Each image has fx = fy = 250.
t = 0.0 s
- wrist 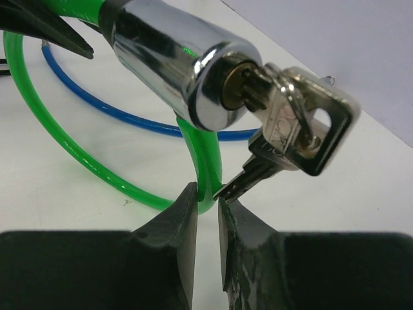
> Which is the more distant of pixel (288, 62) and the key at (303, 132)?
pixel (288, 62)
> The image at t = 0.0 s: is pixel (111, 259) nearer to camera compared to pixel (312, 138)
yes
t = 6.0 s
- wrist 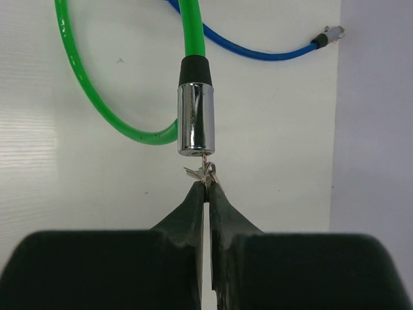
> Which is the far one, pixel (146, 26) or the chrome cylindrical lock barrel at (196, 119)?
pixel (146, 26)
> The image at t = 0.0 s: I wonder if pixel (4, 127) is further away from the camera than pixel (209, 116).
yes
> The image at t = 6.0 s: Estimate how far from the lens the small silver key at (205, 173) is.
0.143m
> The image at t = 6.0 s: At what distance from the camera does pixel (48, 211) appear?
0.288m
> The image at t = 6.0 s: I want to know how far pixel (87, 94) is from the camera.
0.289m
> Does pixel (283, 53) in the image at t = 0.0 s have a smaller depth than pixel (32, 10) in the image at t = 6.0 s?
no
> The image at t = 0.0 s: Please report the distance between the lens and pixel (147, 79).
0.082m
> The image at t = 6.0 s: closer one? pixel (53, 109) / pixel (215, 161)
pixel (53, 109)
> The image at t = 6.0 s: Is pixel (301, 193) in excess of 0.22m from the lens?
yes
